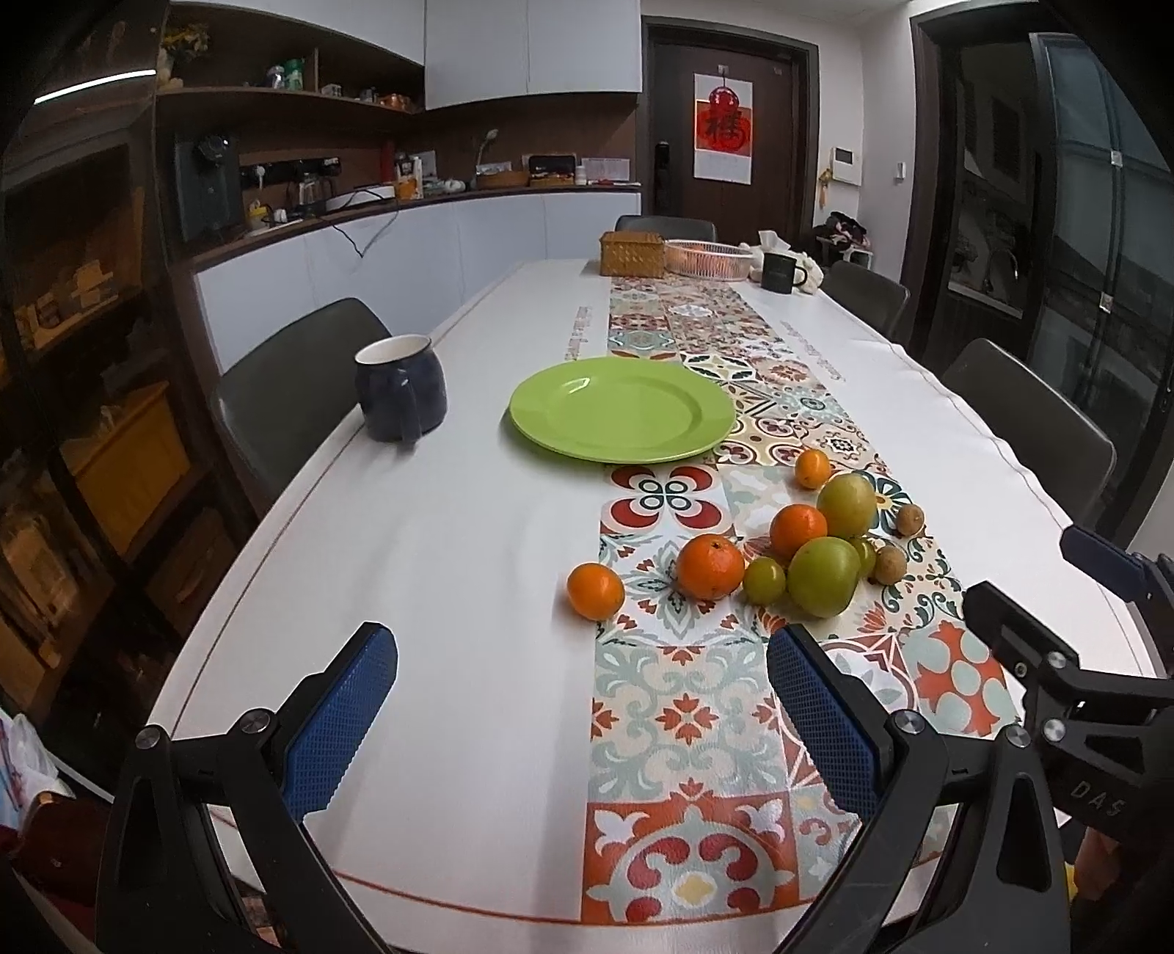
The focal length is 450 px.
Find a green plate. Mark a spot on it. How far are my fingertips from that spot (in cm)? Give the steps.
Where the fingertips would meet: at (581, 616), depth ≈ 13.1 cm
Green plate: at (593, 409), depth ≈ 44.8 cm
Ahead = object depth - fingertip depth = 44.8 - 13.1 = 31.7 cm
Right of the fingertips ≈ 1.2 cm
Down from the fingertips ≈ -12.5 cm
Straight-line distance = √(ahead² + right² + down²) = √(31.7² + 1.2² + (-12.5)²) = 34.1 cm
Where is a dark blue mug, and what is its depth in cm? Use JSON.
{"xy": [397, 372], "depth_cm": 37.1}
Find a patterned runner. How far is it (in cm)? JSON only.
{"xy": [711, 813], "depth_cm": 16.6}
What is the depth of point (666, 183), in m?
2.011
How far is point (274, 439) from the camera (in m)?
0.397
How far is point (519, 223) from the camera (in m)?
1.826
